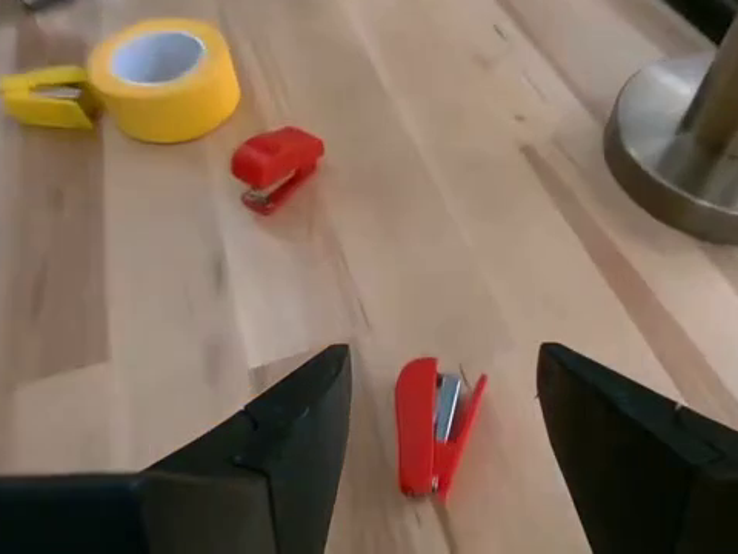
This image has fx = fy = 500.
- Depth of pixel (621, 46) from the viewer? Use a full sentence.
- The range from the camera to pixel (621, 46) is 0.263 meters.
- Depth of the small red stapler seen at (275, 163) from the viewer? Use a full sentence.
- The range from the camera to the small red stapler seen at (275, 163) is 0.196 meters.
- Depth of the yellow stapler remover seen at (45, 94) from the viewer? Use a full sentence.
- The range from the camera to the yellow stapler remover seen at (45, 94) is 0.234 meters.
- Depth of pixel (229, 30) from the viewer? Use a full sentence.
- The range from the camera to pixel (229, 30) is 0.283 meters.
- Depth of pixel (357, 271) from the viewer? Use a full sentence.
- The range from the camera to pixel (357, 271) is 0.191 meters.
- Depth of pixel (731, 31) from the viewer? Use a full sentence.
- The range from the camera to pixel (731, 31) is 0.168 meters.
